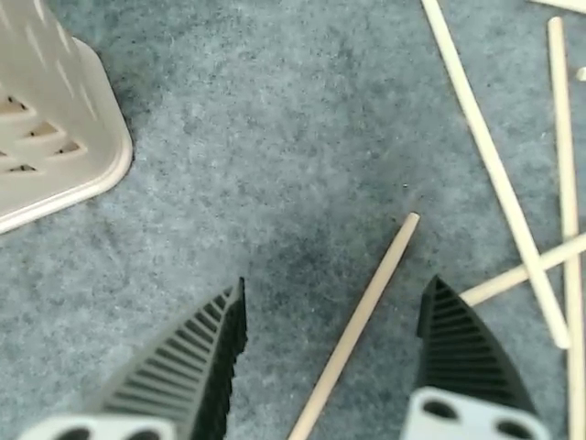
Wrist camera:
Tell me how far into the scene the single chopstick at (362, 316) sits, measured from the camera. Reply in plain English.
It's about 14.8 centimetres away.
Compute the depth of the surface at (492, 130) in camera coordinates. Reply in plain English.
16.0 centimetres from the camera.
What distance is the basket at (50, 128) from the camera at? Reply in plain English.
The camera is 11.9 centimetres from the basket at (50, 128).
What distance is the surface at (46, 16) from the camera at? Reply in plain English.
Somewhere near 12.6 centimetres.
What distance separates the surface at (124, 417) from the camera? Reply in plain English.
It's about 7.6 centimetres away.
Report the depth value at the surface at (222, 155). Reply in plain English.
The depth is 16.1 centimetres.
